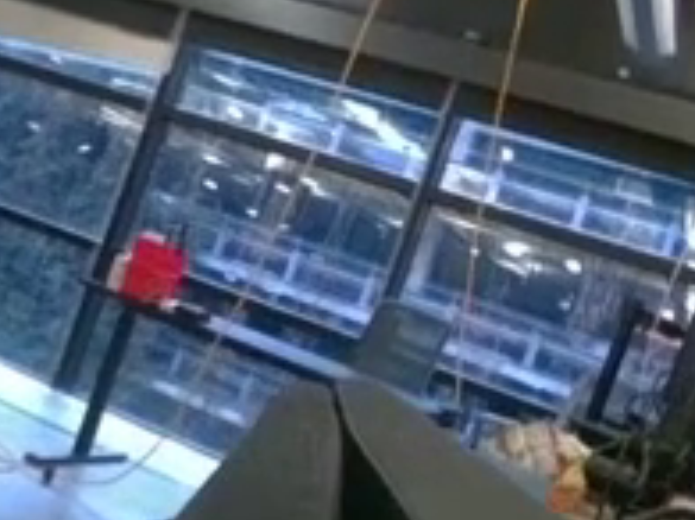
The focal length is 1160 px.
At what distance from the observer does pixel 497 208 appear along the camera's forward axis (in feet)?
15.731

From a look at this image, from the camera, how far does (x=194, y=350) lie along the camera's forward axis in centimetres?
493.5

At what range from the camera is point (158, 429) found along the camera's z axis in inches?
193.69

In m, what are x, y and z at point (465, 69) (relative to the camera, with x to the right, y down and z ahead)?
(0.483, -0.806, 4.927)

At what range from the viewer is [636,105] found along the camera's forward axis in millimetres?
4732

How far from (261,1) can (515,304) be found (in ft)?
5.795

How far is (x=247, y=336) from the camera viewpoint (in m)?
4.764

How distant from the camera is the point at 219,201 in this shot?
5.062 meters

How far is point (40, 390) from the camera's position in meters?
5.061

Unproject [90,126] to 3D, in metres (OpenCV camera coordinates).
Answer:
(-1.195, -0.618, 5.252)

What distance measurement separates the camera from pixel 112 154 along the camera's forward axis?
5.209 metres

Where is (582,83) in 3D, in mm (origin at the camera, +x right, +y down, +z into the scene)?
(943, -720, 4796)

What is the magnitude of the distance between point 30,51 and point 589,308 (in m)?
2.832

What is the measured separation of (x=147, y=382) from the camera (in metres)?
4.955

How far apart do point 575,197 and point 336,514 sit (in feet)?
15.568
